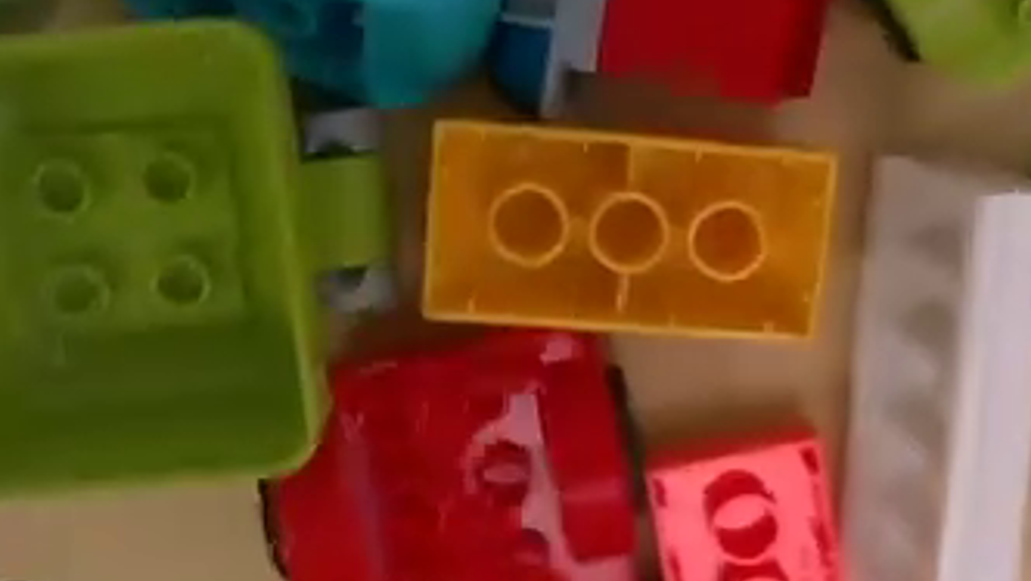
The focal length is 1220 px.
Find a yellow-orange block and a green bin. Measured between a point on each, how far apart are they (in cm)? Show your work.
Yellow-orange block: pixel (625, 228), depth ~ 19.3 cm
Green bin: pixel (66, 259), depth ~ 17.9 cm
Offset across the image ~ 8.3 cm
Depth offset = 19.3 - 17.9 = 1.4 cm
Total distance = sqrt(offset across the image**2 + depth offset**2) = sqrt(8.3**2 + 1.4**2) = 8.4 cm
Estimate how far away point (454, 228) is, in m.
0.191
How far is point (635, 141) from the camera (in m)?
0.189
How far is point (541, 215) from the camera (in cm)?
19.2
